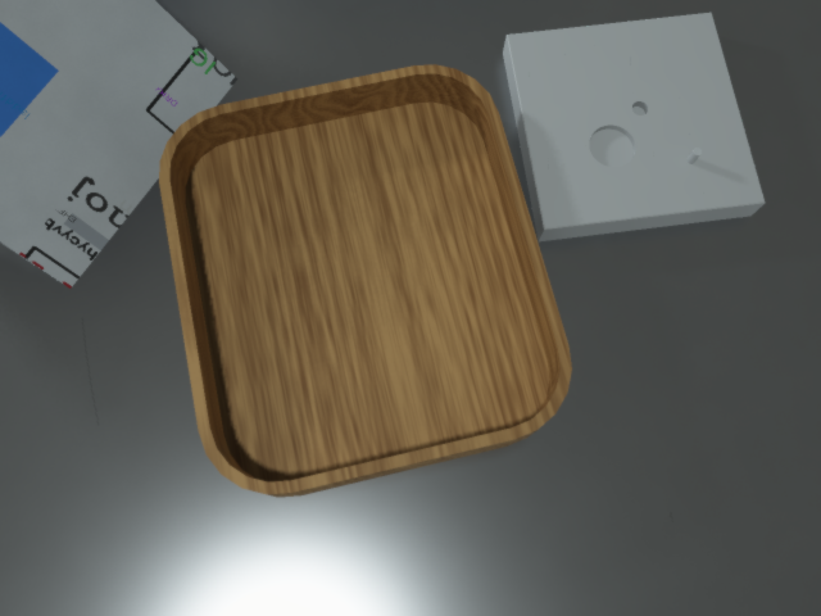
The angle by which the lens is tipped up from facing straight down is 16 deg.
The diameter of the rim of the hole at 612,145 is 2.2 centimetres.
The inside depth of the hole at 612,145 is 0.4 centimetres.
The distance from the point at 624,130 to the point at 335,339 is 16.8 centimetres.
